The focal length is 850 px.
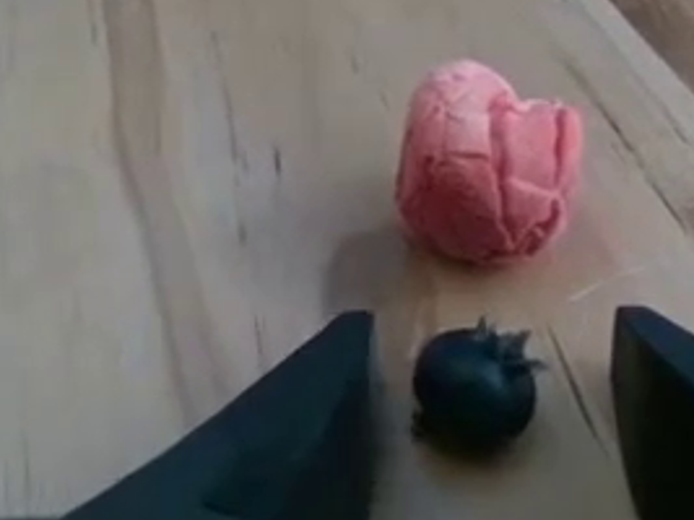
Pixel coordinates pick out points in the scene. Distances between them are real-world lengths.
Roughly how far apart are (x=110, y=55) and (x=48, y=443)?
0.278ft

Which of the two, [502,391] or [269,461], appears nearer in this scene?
[269,461]

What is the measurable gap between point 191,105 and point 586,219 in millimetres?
75

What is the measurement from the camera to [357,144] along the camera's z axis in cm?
14.8

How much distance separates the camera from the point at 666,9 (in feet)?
0.541

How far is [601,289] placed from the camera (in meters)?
0.123

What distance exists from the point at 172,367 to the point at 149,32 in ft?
0.271

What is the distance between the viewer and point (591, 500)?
0.103 meters

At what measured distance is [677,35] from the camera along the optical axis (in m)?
0.159

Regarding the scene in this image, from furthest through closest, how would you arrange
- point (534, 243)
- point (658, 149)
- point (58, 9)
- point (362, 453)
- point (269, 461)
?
point (58, 9) > point (658, 149) > point (534, 243) > point (362, 453) > point (269, 461)

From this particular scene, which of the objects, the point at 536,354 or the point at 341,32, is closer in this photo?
the point at 536,354

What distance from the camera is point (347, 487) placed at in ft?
0.281

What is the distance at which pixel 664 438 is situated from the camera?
87 mm

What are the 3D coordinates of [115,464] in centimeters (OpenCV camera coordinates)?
(-2.9, 2.6, 11.3)

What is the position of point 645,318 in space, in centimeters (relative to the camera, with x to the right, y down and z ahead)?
(3.7, 0.7, 10.1)

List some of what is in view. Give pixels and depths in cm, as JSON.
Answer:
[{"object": "lumpy pinkish-red toy fruit", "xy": [487, 159], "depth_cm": 11.2}, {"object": "tiny dark round toy", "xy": [474, 386], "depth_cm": 10.4}]

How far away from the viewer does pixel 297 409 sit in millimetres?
79

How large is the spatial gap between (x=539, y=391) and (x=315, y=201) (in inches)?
1.93
